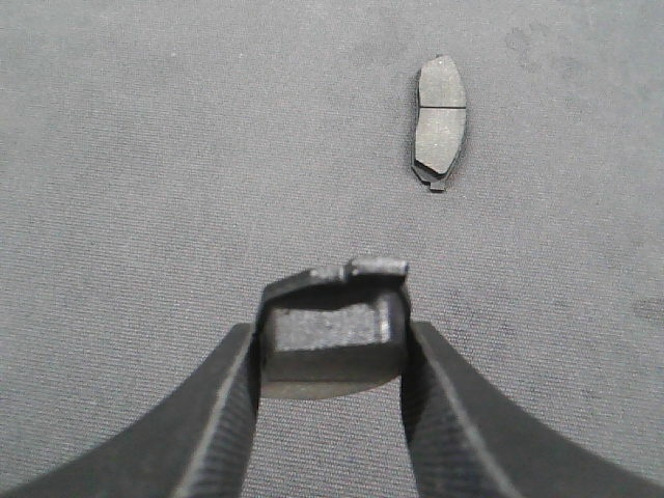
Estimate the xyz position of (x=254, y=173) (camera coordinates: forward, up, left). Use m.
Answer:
(0.365, 0.041, 0.054)

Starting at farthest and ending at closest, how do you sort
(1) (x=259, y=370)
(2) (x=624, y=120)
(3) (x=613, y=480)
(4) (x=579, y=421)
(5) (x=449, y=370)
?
(2) (x=624, y=120) > (4) (x=579, y=421) > (1) (x=259, y=370) > (5) (x=449, y=370) > (3) (x=613, y=480)

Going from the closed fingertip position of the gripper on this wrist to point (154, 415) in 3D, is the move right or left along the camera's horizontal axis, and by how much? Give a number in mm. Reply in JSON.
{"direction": "left", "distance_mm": 27}

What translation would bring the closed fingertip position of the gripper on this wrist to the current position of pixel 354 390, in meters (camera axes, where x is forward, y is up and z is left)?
(0.009, -0.010, -0.006)

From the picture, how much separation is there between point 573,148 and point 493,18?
0.429 feet

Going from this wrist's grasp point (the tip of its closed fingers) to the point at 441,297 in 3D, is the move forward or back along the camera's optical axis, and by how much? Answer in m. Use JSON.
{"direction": "forward", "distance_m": 0.204}

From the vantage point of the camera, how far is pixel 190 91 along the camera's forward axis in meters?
0.396

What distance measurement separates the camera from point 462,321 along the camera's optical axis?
1.042 feet

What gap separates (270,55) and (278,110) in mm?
54

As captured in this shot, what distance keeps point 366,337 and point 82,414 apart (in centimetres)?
26.1

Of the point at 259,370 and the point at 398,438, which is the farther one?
the point at 398,438

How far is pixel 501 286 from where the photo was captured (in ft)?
1.066

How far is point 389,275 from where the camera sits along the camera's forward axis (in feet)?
0.358

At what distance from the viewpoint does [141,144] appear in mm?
378

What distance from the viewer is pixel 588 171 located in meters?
0.354

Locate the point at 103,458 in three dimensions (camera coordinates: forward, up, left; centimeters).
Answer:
(6.6, -2.9, 2.9)

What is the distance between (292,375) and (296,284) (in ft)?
0.071

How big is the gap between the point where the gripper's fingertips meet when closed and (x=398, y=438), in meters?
0.198

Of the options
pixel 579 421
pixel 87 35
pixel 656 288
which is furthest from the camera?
pixel 87 35

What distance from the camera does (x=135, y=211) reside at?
14.05 inches

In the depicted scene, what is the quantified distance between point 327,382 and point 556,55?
36.8cm

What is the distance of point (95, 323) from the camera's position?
327mm

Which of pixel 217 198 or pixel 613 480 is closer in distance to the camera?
pixel 613 480

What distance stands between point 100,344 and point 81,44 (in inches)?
9.89

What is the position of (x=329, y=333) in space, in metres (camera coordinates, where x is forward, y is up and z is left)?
(0.113, -0.023, 0.000)

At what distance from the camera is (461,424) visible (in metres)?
0.077

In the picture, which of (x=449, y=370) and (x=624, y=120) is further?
(x=624, y=120)
